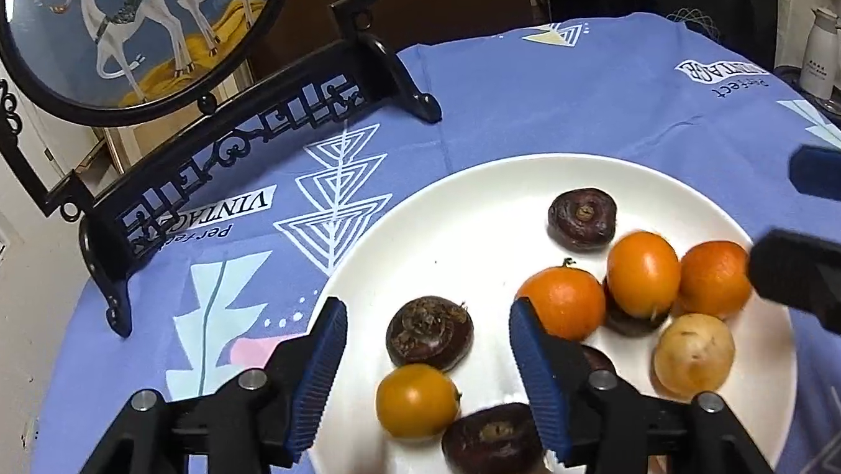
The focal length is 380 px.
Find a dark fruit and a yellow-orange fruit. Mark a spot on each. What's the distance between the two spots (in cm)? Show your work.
Dark fruit: pixel (430, 332), depth: about 17.6 cm
Yellow-orange fruit: pixel (417, 400), depth: about 14.5 cm
Gap across the image: about 2.2 cm
Depth gap = 17.6 - 14.5 = 3.1 cm
Total distance = sqrt(gap across the image^2 + depth gap^2) = sqrt(2.2^2 + 3.1^2) = 3.8 cm
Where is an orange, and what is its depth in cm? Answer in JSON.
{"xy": [644, 273], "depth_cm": 14.9}
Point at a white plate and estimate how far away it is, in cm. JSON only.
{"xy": [495, 189], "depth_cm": 24.9}
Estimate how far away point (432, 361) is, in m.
0.173
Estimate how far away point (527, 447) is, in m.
0.122
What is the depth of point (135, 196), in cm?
28.9
